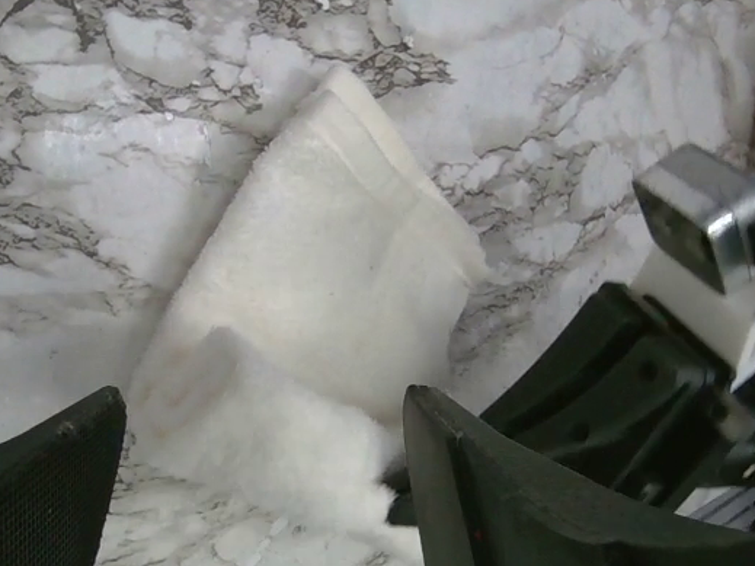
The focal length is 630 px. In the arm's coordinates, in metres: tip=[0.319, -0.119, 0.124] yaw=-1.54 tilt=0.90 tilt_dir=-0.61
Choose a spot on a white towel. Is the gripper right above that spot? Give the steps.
White towel: at (320, 299)
Going straight down, the gripper lands at: (92, 324)
Gap right in the picture ≈ 0.098 m
Gap up in the picture ≈ 0.002 m
Picture right, in the arm's axes = (cos(yaw), sin(yaw)) = (cos(-1.54), sin(-1.54)) = (0.031, -1.000)
Picture up, in the arm's axes = (-sin(yaw), cos(yaw)) = (1.000, 0.031)
Move = gap right · picture right + gap up · picture up = 0.098 · (0.031, -1.000) + 0.002 · (1.000, 0.031) = (0.005, -0.098) m
Target = tip + move = (0.319, -0.119) + (0.005, -0.098) = (0.324, -0.217) m
Distance to move = √(0.005² + (-0.098)²) = 0.098 m
Lined up (within 0.02 m)? 0.098 ≥ 0.02, so no
